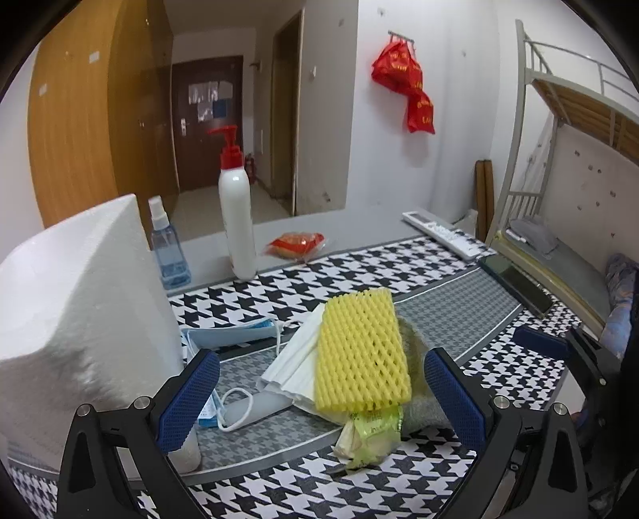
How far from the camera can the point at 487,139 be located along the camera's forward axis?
160.7 centimetres

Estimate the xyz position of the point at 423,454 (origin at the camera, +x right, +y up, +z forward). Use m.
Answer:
(0.083, -0.144, 0.150)

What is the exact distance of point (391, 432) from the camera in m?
0.138

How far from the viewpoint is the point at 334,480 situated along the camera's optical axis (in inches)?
5.41

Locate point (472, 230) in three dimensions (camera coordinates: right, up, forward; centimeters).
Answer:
(134.3, 42.0, 187.1)

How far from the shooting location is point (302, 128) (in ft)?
5.480

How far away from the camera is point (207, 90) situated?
239.9 centimetres

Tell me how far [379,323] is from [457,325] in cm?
14.3

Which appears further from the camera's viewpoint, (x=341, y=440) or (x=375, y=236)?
(x=375, y=236)

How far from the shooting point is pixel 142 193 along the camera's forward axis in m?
1.315

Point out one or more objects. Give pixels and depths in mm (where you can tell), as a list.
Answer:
- yellow foam net [361, 351]
- blue spray bottle [170, 253]: 283 mm
- white foam box [72, 315]
- red snack packet [295, 243]: 366 mm
- green wipes packet [369, 437]: 137 mm
- blue face mask [229, 333]: 212 mm

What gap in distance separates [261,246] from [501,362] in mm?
390

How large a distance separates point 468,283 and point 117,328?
1.368ft

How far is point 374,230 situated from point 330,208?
1210mm

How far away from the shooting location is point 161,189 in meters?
1.939

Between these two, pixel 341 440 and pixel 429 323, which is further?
pixel 429 323

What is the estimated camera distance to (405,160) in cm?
140.4

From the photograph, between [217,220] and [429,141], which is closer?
[429,141]
